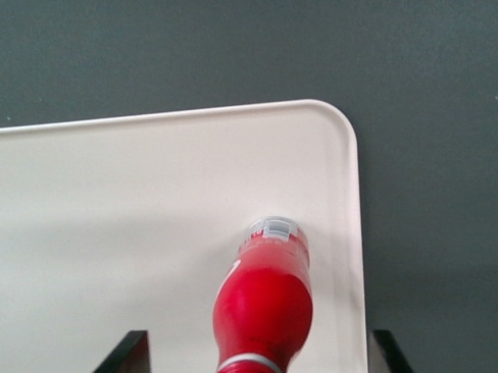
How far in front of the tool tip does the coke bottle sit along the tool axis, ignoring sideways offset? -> 11mm
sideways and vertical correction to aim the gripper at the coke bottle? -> right: 3mm, up: 7mm
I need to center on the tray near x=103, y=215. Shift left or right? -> left
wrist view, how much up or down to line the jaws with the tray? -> up: 25mm
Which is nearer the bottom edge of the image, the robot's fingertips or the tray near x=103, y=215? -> the robot's fingertips
